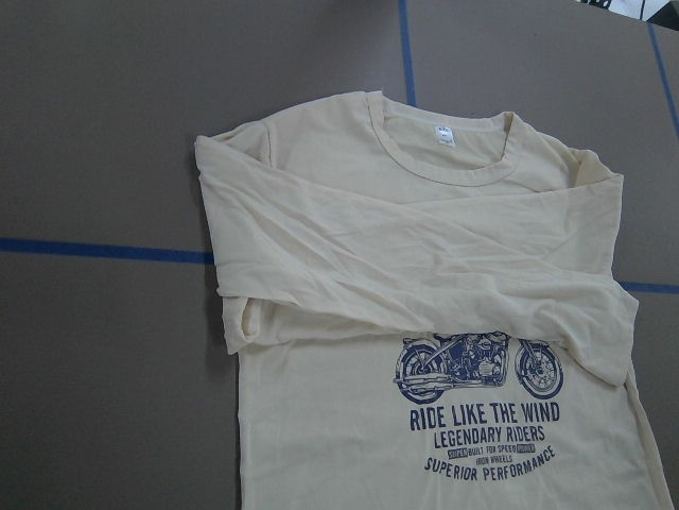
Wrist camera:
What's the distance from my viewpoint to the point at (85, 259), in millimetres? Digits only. 363
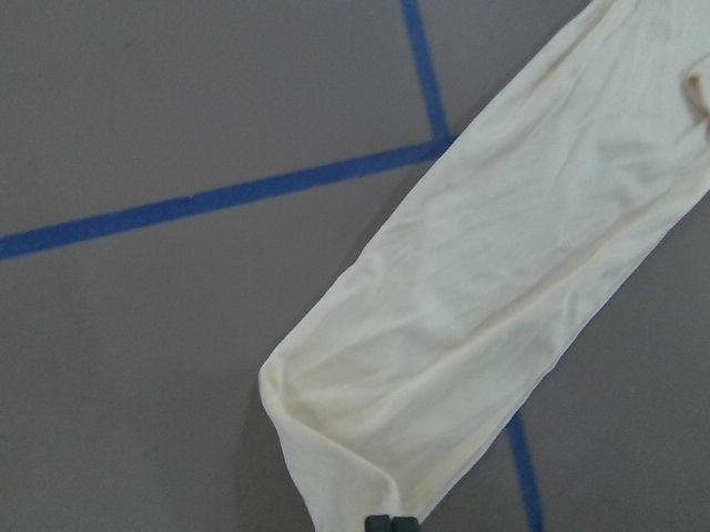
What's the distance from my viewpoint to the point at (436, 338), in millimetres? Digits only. 262
